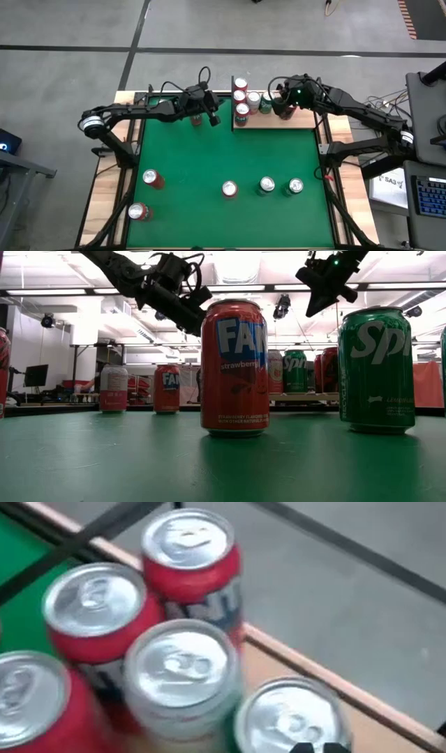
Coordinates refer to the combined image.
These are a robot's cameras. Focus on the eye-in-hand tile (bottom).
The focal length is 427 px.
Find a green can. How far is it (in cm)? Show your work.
Pixel: (288, 727)
Endpoints: (228, 737), (350, 732)
Size in the image = √((350 - 228)² + (737 - 732)²) = 122 px
True size ≈ 5.9 cm
Depth = focal length · true size / size in the image = 427 · 5.9 / 122 = 20.7 cm
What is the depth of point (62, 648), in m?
0.231
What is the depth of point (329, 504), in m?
1.824
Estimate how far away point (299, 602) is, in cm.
154.7
